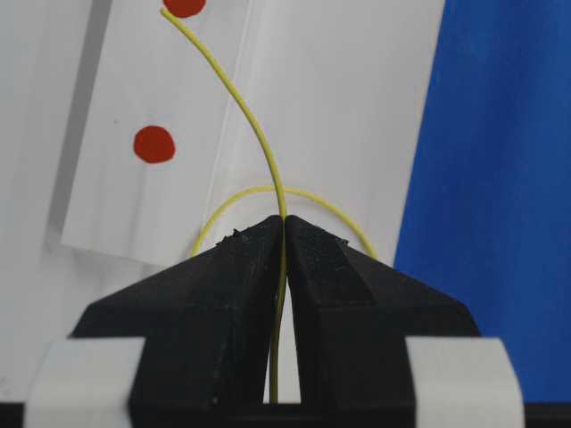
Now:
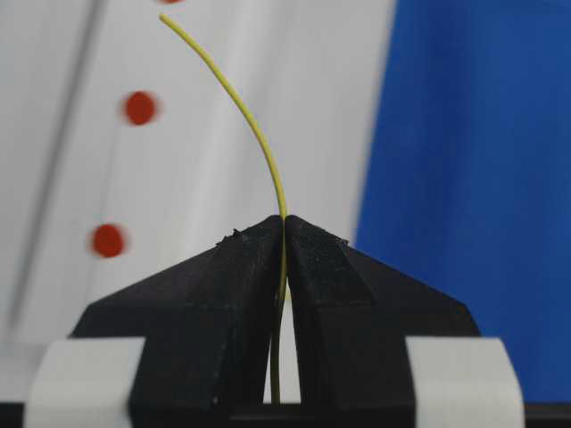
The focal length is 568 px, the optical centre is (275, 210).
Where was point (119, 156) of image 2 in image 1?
[170, 53]
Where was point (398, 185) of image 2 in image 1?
[468, 103]
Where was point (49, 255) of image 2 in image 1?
[93, 158]
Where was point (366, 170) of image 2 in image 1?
[435, 85]
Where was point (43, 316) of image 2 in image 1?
[86, 222]
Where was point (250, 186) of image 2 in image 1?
[308, 95]
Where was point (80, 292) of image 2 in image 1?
[126, 199]
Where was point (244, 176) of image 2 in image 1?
[303, 83]
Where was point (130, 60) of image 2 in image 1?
out of view
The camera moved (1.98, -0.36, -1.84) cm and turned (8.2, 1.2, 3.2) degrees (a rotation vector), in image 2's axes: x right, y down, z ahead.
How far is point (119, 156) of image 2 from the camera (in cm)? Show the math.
Match in image 1: (170, 53)
Lens distortion: small
Without the rotation = (170, 53) rotated by (-8.2, -1.2, -3.2) degrees = (155, 143)
Shift in x = 155 - 119 = 36 px
Pixels from centre = 155 - 275 = -120 px
Depth = (focal length × move right - pixels from centre × move ahead) / shift = (568 × 1.98 - (-120) × (-1.84)) / 36 = (1124.64 - 220.8) / 36 = 903.84 / 36 = 25.1 cm
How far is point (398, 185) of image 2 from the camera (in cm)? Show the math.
Match in image 1: (468, 103)
Lens distortion: small
Without the rotation = (468, 103) rotated by (-8.2, -1.2, -3.2) degrees = (448, 176)
Shift in x = 448 - 398 = 50 px
Pixels from centre = 448 - 275 = 173 px
Depth = (focal length × move right - pixels from centre × move ahead) / shift = (568 × 1.98 - 173 × (-1.84)) / 50 = (1124.64 - (-318.32)) / 50 = 1442.96 / 50 = 28.9 cm
